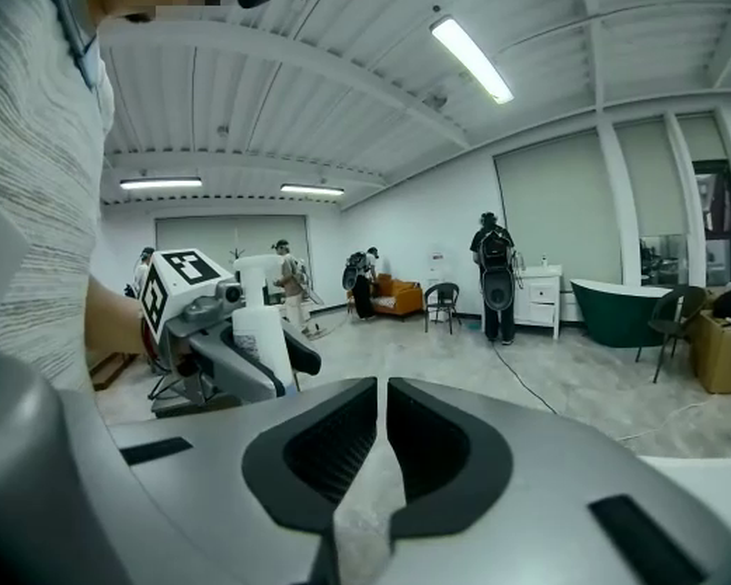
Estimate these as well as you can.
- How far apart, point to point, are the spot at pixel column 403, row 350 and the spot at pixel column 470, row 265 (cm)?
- 173.4 cm.
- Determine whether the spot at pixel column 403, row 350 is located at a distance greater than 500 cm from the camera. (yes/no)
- No.
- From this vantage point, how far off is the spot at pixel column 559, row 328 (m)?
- 2.124 m.
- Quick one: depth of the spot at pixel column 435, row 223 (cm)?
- 343.9 cm.
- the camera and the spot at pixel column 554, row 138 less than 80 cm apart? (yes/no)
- No.
